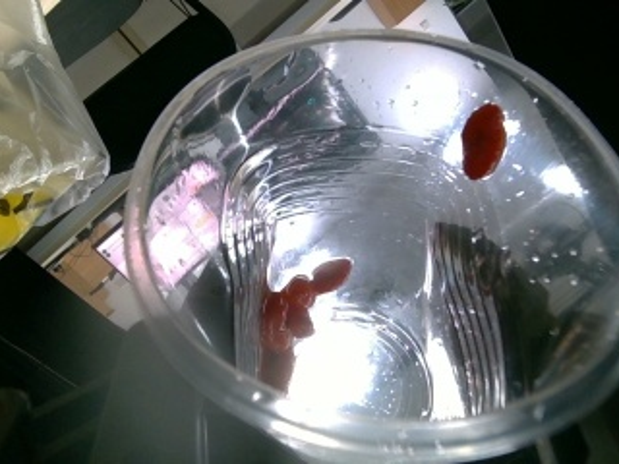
Can you tell how far the spot at pixel (132, 97) is from the camera?
[A] 1922 mm
[B] 883 mm
[C] 4181 mm
B
Pick the nearer of the spot at pixel (0, 205) and the spot at pixel (118, 116).
[A] the spot at pixel (118, 116)
[B] the spot at pixel (0, 205)
B
Let me check the distance from the spot at pixel (0, 205) to the spot at pixel (169, 86).
[A] 718 mm
[B] 429 mm
[C] 1201 mm
A
Of the spot at pixel (89, 178) and the spot at pixel (97, 105), which sits deeper in the scene?
[A] the spot at pixel (89, 178)
[B] the spot at pixel (97, 105)
B
